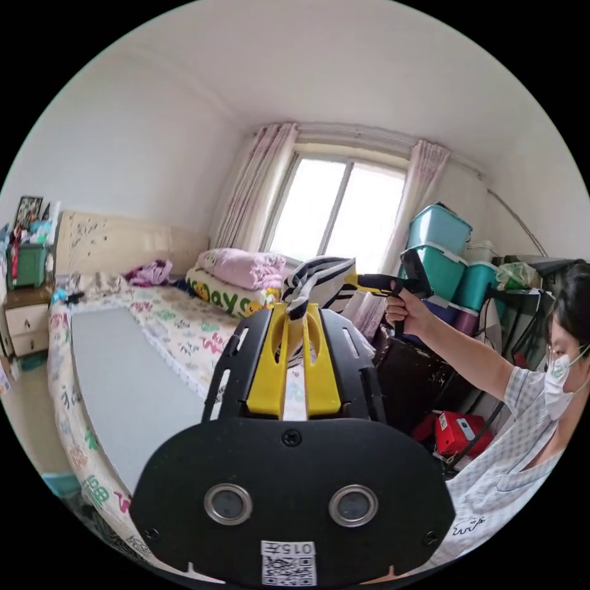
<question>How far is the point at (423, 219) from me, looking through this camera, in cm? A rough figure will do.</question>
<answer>Approximately 119 centimetres</answer>
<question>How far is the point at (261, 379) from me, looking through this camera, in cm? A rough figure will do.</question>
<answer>Approximately 7 centimetres</answer>
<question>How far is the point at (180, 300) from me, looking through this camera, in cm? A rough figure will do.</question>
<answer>Approximately 146 centimetres</answer>
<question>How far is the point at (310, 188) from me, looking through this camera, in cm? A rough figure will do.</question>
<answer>Approximately 211 centimetres</answer>
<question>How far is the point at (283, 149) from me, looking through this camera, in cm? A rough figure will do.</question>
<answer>Approximately 181 centimetres</answer>
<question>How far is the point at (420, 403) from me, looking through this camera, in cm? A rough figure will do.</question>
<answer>Approximately 99 centimetres</answer>
